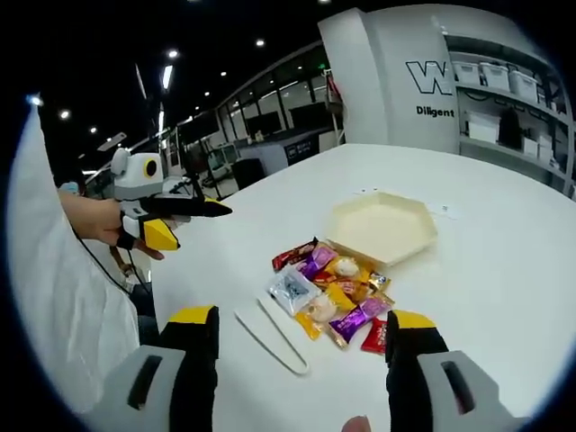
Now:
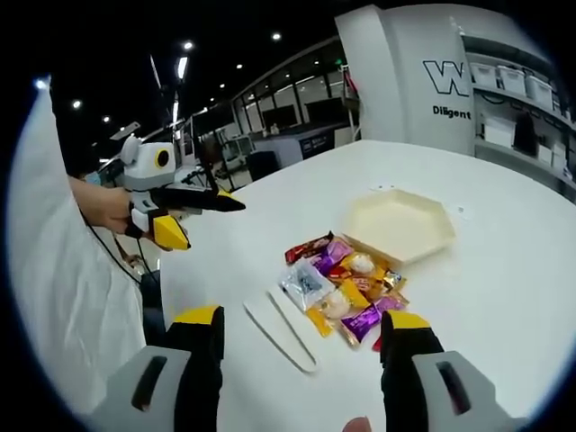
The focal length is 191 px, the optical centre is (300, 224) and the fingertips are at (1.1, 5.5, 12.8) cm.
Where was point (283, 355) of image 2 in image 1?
[275, 359]
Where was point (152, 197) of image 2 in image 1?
[142, 205]
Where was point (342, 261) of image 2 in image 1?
[327, 266]
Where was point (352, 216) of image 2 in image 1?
[336, 221]
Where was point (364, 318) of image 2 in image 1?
[351, 319]
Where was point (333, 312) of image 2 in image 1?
[320, 315]
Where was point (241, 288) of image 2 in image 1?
[231, 296]
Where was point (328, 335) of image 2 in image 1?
[316, 337]
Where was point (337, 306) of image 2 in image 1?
[323, 309]
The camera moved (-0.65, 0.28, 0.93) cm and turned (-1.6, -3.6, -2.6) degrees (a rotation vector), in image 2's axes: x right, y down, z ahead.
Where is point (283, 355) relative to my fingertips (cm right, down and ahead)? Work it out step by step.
In image 1: (275, 359)
Lens distortion: too large to triangulate
Depth by eye ~ 18.8 cm
Right of the camera ~ -1.9 cm
Down from the camera ~ 15.7 cm
Offset = (right, down, depth) - fingertips = (-1.9, 15.7, 18.8) - (1.1, 5.5, 12.8) = (-3.0, 10.2, 6.0) cm
Between the fingers? no
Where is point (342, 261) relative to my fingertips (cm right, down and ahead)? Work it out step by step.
In image 1: (327, 266)
Lens distortion: small
Without the rotation = (327, 266) rotated by (1.6, 3.6, 2.6) degrees = (337, 262)
Parallax in x = 337 - 342 = -5 px, too small to triangulate
Depth by eye ~ 27.6 cm
Right of the camera ~ 6.3 cm
Down from the camera ~ 5.5 cm
Offset = (right, down, depth) - fingertips = (6.3, 5.5, 27.6) - (1.1, 5.5, 12.8) = (5.2, 0.0, 14.8) cm
Between the fingers? no
